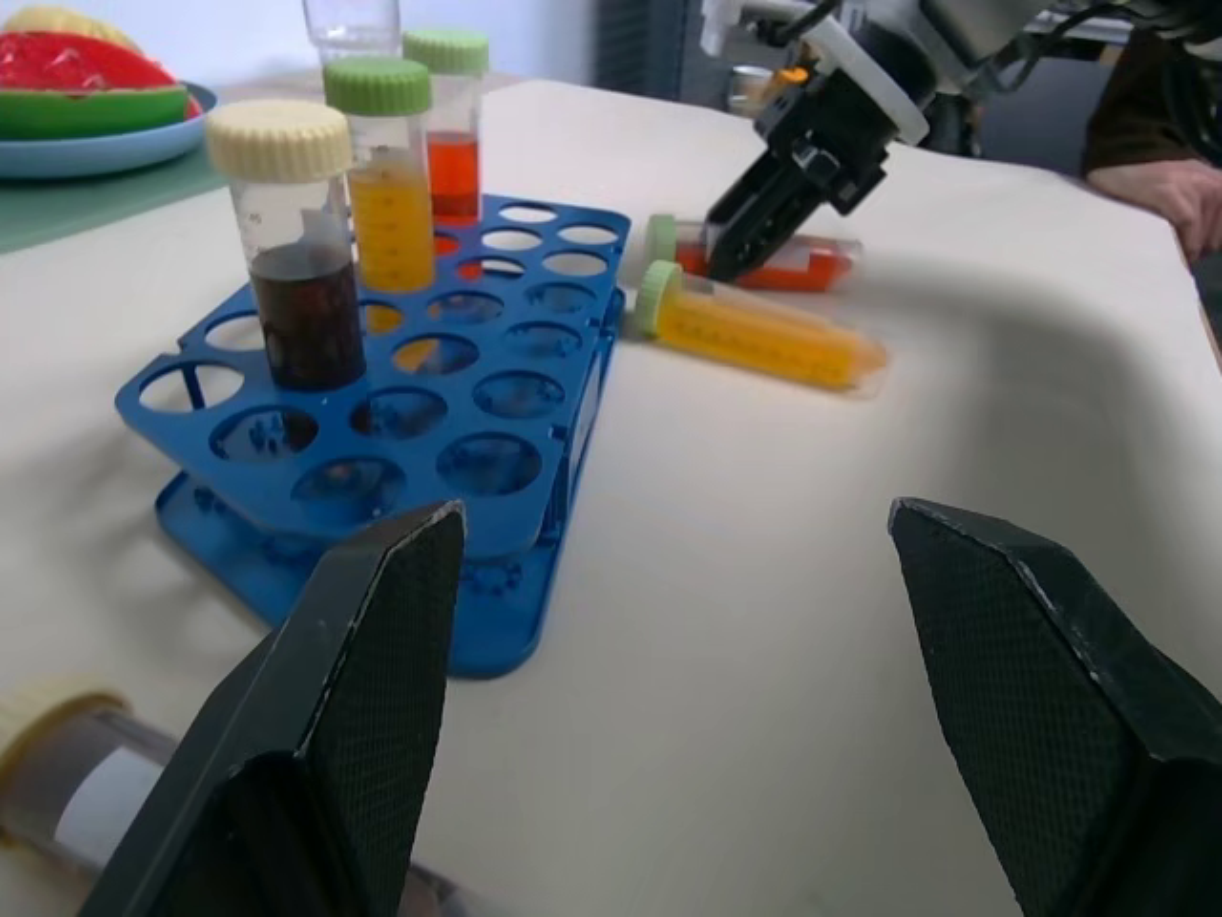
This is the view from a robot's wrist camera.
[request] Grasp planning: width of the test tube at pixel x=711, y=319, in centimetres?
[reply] 3.1
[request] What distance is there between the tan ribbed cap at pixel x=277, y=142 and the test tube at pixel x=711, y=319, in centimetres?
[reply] 20.3
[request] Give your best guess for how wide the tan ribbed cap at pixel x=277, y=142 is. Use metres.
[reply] 0.035
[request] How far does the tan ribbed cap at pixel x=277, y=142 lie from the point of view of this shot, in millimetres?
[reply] 183
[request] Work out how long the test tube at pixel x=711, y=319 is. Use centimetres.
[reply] 11.3
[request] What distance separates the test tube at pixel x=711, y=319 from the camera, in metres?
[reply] 0.342
